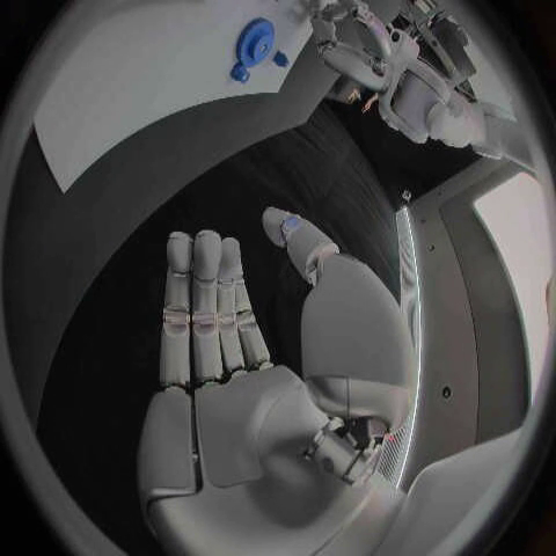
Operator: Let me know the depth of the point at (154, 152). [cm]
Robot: 14.5 centimeters.
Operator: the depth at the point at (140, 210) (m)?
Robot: 0.190 meters.
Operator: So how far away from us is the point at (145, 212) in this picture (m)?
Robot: 0.205 meters.
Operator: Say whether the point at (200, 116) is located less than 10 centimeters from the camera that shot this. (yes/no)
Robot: No.
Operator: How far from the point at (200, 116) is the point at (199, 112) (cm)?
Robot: 0.8 centimeters.
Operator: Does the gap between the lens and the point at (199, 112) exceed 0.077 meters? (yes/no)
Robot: Yes.
